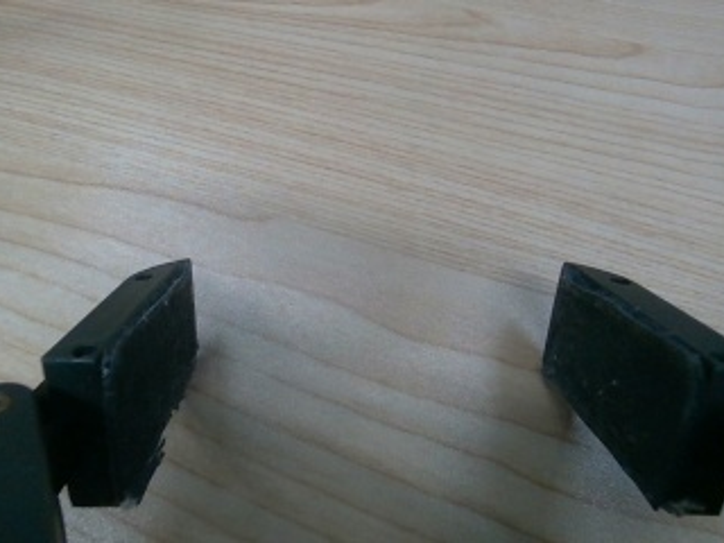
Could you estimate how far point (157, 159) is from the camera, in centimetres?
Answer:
around 12.7 cm
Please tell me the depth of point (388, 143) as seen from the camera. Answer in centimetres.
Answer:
around 13.4 cm
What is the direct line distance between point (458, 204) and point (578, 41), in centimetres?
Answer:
around 7.7 cm
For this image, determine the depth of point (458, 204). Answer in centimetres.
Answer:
around 12.6 cm
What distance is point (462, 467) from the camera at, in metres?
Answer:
around 0.097 m
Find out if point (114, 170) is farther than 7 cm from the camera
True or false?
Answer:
true
